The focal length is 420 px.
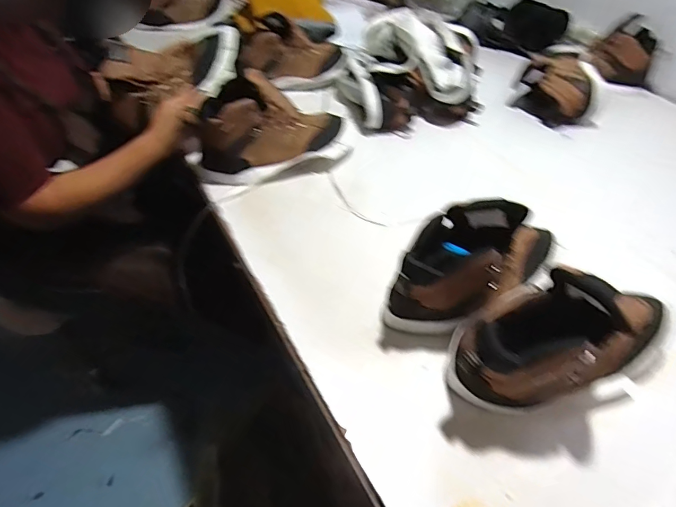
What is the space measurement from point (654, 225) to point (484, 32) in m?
0.795

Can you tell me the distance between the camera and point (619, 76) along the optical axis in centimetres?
117.4

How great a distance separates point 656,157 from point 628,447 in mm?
758

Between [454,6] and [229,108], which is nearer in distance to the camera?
[229,108]

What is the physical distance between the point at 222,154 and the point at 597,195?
77.3 cm

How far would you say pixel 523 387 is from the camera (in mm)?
424

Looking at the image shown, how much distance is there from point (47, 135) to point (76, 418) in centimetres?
85.1

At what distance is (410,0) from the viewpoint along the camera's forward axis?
1.374 m

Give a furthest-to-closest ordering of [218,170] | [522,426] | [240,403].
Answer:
[240,403] > [218,170] > [522,426]

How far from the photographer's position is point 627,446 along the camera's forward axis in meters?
0.453

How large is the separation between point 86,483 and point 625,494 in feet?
3.957

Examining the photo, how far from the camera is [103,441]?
1160 mm

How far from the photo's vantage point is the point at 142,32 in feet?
3.892

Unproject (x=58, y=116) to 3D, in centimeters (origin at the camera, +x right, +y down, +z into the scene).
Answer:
(-47.7, -23.4, 71.9)

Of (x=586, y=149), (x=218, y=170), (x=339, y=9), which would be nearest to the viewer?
(x=218, y=170)

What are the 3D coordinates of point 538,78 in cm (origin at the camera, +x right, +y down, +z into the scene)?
(45.9, -40.0, 96.5)

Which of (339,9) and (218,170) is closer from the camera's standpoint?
(218,170)

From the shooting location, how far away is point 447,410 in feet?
1.564

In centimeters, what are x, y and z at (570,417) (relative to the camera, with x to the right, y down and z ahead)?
(26.4, 18.6, 47.8)

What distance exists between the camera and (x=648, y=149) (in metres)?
0.947

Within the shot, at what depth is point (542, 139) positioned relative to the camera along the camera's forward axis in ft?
3.100

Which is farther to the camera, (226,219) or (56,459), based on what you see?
(56,459)

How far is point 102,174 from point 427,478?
67.8 cm
